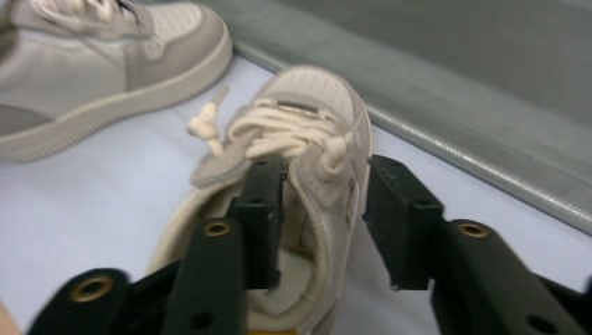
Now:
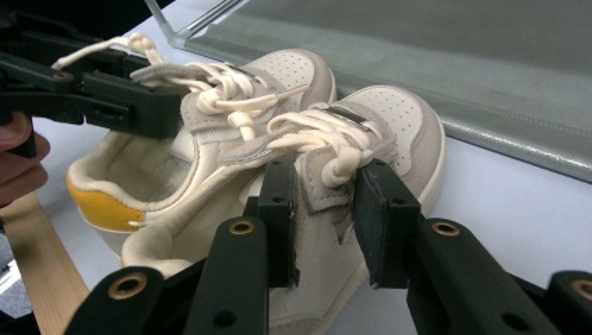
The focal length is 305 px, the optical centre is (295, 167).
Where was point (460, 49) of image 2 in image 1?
[393, 44]
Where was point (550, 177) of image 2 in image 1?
[449, 169]
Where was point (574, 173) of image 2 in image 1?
[466, 168]
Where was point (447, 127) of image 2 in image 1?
[373, 116]
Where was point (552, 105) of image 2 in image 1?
[459, 107]
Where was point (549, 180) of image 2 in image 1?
[447, 172]
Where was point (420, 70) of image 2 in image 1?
[357, 58]
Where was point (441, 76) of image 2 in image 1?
[375, 66]
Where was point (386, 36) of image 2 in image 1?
[329, 19]
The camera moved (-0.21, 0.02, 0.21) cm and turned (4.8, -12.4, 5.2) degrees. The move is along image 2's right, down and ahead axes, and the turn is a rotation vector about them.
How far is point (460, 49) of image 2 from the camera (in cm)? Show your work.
In image 1: (393, 44)
Lens distortion: small
With the camera's turn undone = (393, 44) rotated by (-4.8, 12.4, -5.2) degrees = (456, 51)
Disparity in x = 456 - 460 = -4 px, too small to triangulate
Depth by eye ~ 21.4 cm
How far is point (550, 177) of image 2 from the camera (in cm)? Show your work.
In image 1: (449, 169)
Lens distortion: small
With the camera's turn undone = (449, 169) rotated by (-4.8, 12.4, -5.2) degrees = (545, 177)
Disparity in x = 545 - 550 = -5 px, too small to triangulate
Depth by eye ~ 14.5 cm
